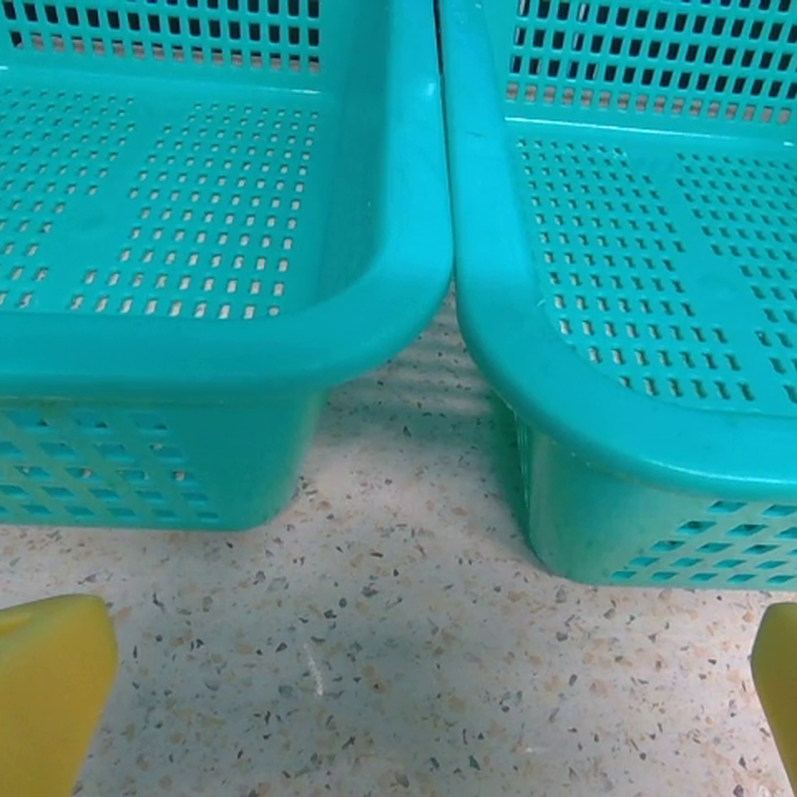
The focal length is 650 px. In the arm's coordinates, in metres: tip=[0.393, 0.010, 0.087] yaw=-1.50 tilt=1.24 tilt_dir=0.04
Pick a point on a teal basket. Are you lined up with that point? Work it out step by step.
Teal basket: pixel (706, 203)
Going straight down, the gripper lands at: (397, 774)
Error right in the image ≈ 0.145 m
Error up in the image ≈ 0.260 m
Image right, in the arm's axes = (cos(yaw), sin(yaw)) = (cos(-1.50), sin(-1.50)) = (0.071, -0.997)
Image up, in the arm's axes = (-sin(yaw), cos(yaw)) = (0.997, 0.071)
Move = error right × image right + error up × image up = 0.145 × (0.071, -0.997) + 0.260 × (0.997, 0.071) = (0.270, -0.126) m
New position = tip + move = (0.393, 0.010) + (0.270, -0.126) = (0.663, -0.116) m
Distance to move = √(0.270² + (-0.126)²) = 0.298 m
Lined up (within 0.02 m)? 0.298 ≥ 0.02, so no
